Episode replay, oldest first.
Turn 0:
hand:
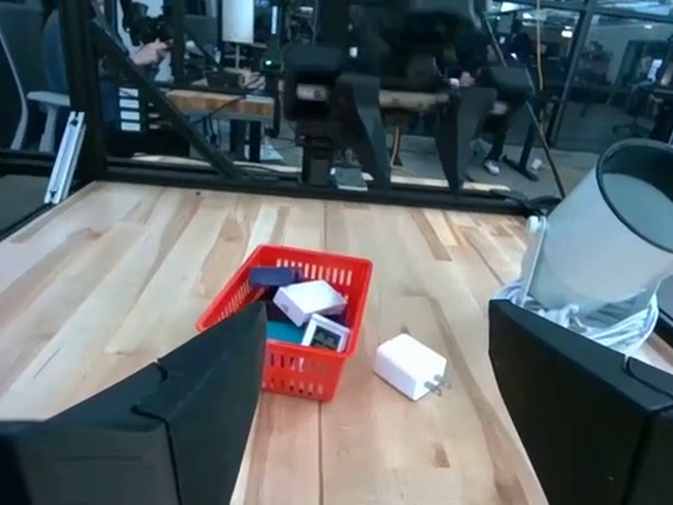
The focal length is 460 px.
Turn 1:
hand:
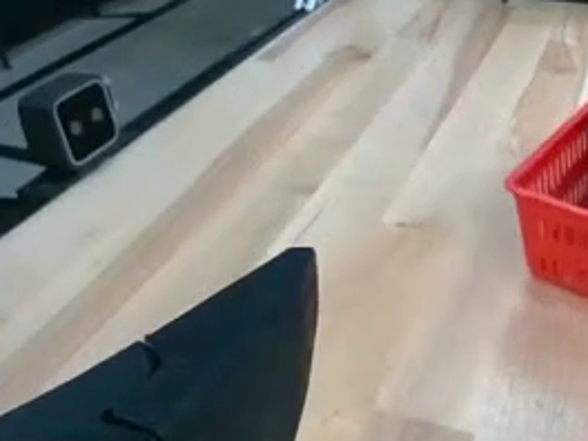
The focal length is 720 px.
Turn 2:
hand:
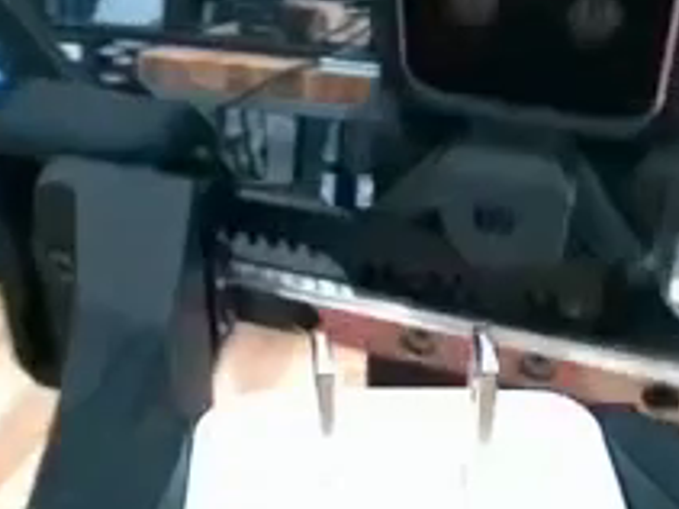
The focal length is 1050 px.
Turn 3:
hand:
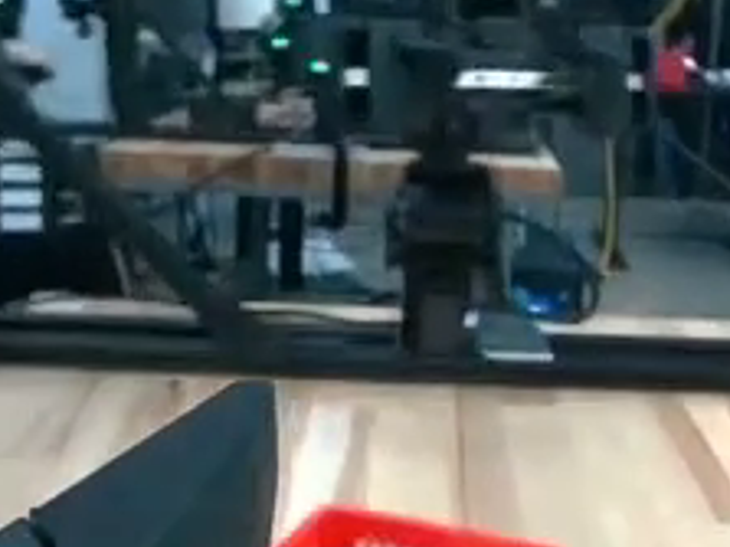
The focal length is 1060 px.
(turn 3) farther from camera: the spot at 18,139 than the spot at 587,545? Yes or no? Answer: yes
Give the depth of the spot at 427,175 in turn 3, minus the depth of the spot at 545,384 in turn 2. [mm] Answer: 586
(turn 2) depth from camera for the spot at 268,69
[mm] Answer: 1600
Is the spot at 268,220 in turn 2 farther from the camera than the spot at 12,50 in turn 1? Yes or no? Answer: no
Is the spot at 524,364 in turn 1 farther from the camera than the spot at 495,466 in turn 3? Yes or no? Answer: no
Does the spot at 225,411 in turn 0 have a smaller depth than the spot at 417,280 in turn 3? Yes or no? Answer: yes
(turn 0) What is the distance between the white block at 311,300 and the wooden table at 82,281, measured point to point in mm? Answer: 247
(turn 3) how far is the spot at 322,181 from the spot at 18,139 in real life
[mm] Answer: 1038
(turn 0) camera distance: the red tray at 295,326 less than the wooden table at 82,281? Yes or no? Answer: yes
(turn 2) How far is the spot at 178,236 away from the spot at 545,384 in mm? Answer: 61
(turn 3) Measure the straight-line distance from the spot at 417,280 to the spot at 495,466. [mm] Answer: 177
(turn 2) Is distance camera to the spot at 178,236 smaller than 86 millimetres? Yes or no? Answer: no
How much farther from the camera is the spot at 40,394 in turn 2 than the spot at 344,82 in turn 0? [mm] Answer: 185
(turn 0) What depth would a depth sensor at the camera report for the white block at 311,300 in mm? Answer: 388
